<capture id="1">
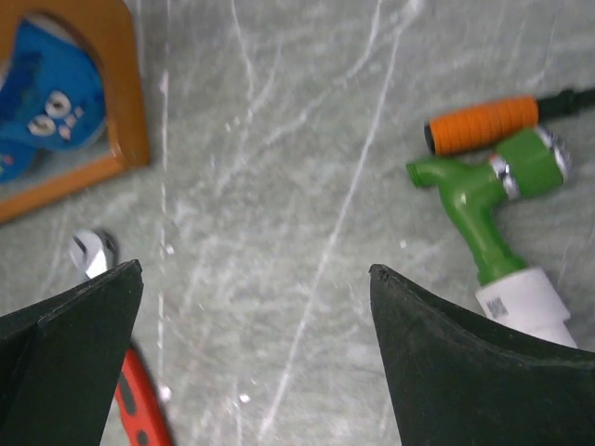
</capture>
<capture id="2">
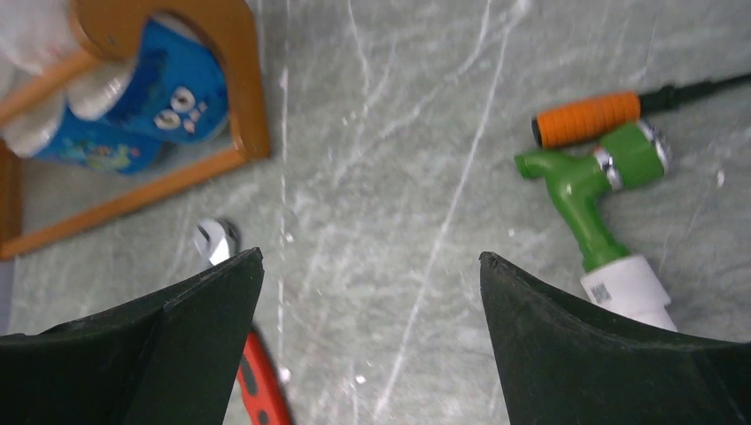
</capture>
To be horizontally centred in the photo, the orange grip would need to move left.
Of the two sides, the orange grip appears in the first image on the right.
